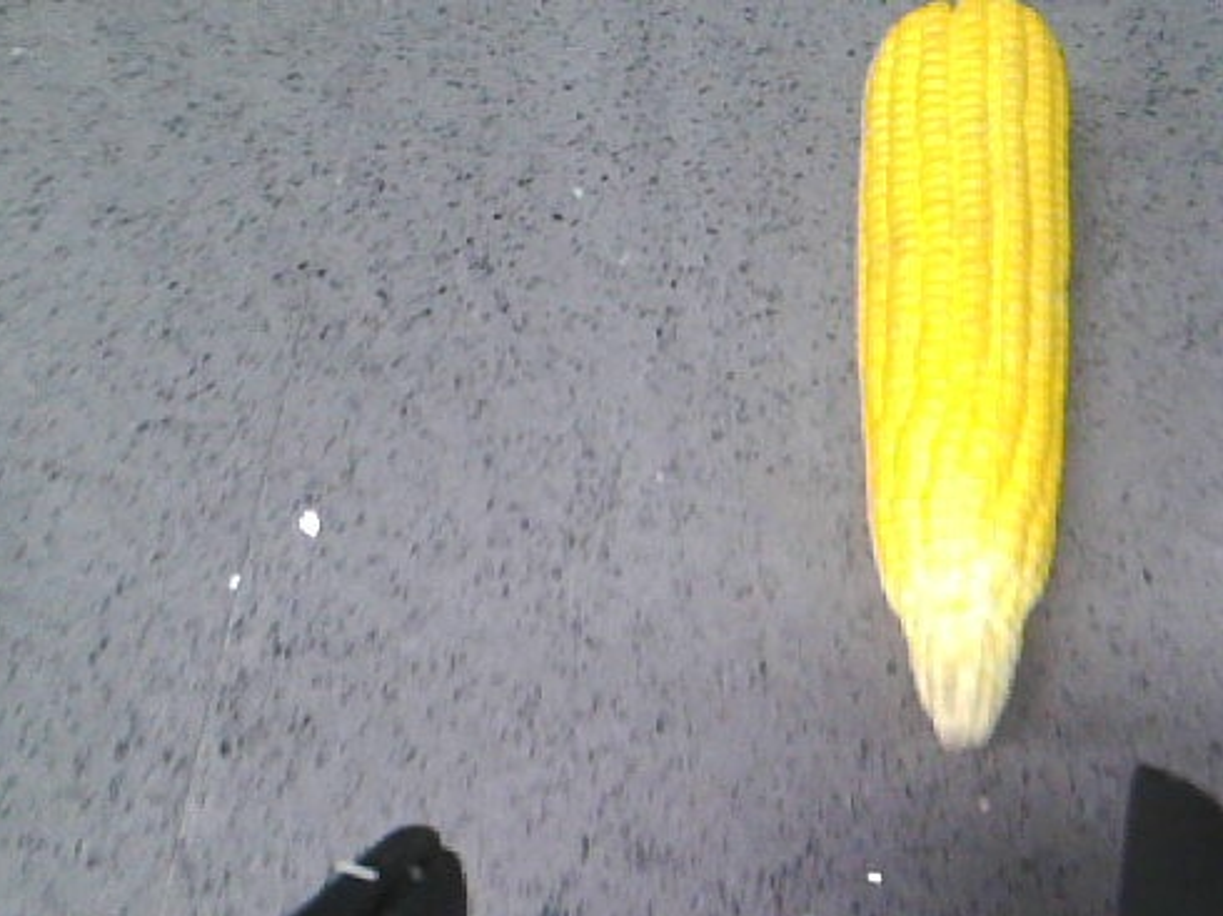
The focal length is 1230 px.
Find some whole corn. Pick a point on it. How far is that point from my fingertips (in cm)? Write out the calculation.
Where the fingertips would meet: at (809, 907), depth ~ 11.7 cm
Whole corn: at (964, 328), depth ~ 27.1 cm
Forward = object depth - fingertip depth = 27.1 - 11.7 = 15.4 cm
Right of the fingertips ~ 3.8 cm
Down from the fingertips ~ -8.5 cm
Total distance = sqrt(forward**2 + right**2 + down**2) = sqrt(15.4**2 + 3.8**2 + (-8.5)**2) = 18.0 cm
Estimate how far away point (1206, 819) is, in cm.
10.9
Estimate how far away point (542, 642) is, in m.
0.29
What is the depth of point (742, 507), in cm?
30.2
